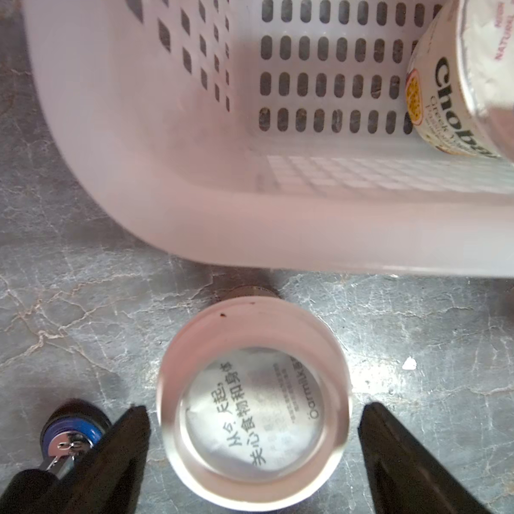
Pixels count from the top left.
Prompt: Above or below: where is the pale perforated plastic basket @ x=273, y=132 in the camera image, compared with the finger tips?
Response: Above

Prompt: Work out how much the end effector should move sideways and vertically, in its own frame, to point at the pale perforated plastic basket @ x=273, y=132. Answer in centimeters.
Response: Right: 1.0 cm / up: 7.3 cm

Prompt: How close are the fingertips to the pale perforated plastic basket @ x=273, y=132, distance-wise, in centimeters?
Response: 12.5 cm

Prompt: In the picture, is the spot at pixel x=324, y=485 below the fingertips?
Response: Yes

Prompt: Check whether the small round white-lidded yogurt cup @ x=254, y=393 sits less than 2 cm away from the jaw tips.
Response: Yes

